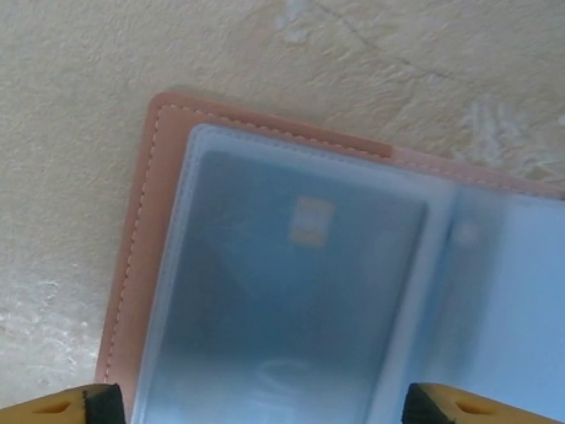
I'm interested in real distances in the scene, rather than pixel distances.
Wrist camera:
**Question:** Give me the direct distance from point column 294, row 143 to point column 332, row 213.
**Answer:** 1.9 cm

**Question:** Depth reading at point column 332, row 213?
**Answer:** 11.2 cm

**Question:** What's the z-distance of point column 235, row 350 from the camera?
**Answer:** 11.6 cm

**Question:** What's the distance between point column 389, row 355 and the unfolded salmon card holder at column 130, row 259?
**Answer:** 6.8 cm

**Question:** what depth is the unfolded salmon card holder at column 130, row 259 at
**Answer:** 12.1 cm

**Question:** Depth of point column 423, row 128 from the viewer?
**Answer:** 12.0 cm

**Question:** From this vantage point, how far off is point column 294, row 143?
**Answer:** 11.4 cm

